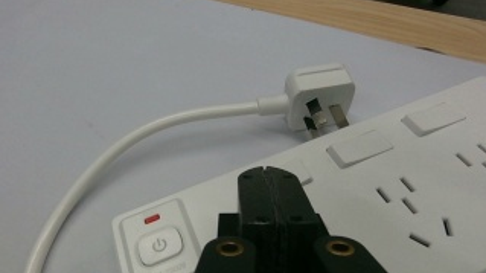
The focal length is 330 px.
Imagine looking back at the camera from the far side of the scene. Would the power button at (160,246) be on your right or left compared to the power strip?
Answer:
Right
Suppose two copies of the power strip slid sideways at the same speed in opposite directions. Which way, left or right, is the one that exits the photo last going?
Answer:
Left
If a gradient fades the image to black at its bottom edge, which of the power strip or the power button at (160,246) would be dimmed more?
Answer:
The power button
